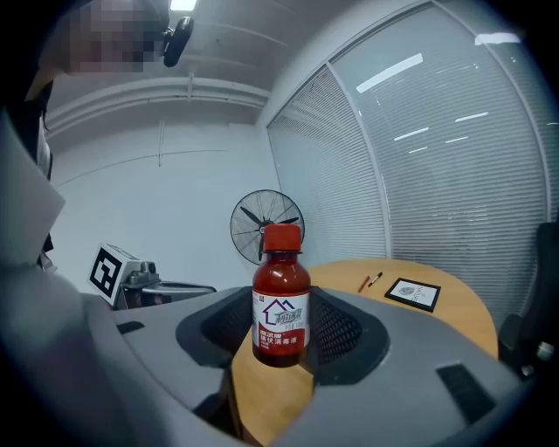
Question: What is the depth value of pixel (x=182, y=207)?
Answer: 1.219 meters

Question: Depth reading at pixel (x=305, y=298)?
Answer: 0.097 meters

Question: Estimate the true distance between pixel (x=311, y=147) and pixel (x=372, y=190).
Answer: 0.669 meters

